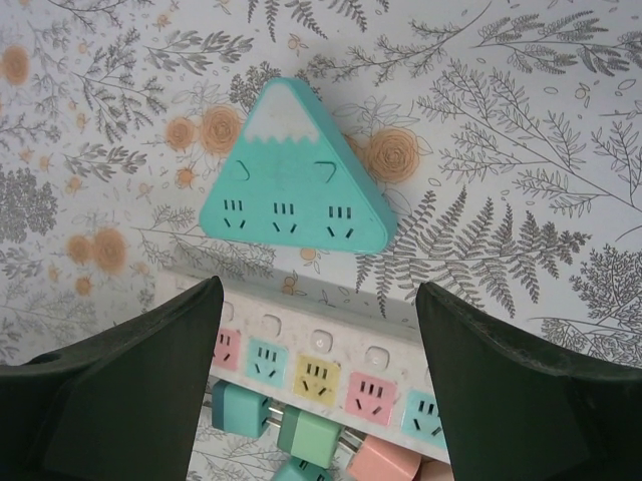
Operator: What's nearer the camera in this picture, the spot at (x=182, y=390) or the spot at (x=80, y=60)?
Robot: The spot at (x=182, y=390) is nearer.
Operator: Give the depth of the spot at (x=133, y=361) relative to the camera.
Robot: The spot at (x=133, y=361) sits about 8.1 cm away.
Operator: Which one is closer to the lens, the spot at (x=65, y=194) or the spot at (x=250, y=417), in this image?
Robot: The spot at (x=250, y=417) is closest.
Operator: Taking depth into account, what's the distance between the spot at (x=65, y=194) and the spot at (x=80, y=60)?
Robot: Close to 13.4 cm.
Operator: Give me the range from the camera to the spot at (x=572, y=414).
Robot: Roughly 5.7 cm from the viewpoint.
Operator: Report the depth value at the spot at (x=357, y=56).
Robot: Looks like 28.7 cm.
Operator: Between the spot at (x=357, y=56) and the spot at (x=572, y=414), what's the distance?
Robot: About 28.0 cm apart.
